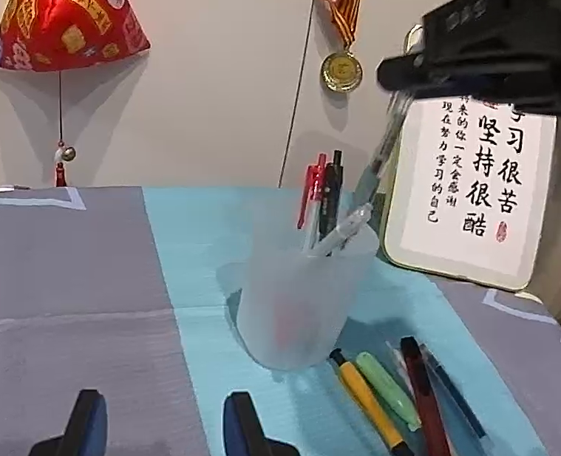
Input: Tell me which of point [75, 98] and point [465, 373] sits nearer to the lens. Use a full sentence.
Output: Between point [75, 98] and point [465, 373], the one more in the foreground is point [465, 373].
Input: I'm wondering how far point [106, 392] is from point [479, 13]. Use a full sentence.
Output: A string stretched from point [479, 13] to point [106, 392] would measure 0.266 m.
Input: Looking at this photo, what's the depth of point [165, 99]? Use a full sentence.
Output: Relative to the camera, point [165, 99] sits at a depth of 0.625 m.
Input: Distance, point [219, 123] to point [558, 300]? Use a full sentence.
Output: A straight line from point [219, 123] to point [558, 300] would be 0.790 m long.
Input: Is the camera closer to point [558, 300] than to point [479, 13]?
Output: no
Input: Is point [106, 392] or point [219, 123] the nearer one? Use a full sentence.
Output: Looking at point [106, 392] and point [219, 123], the camera sits closer to point [106, 392].
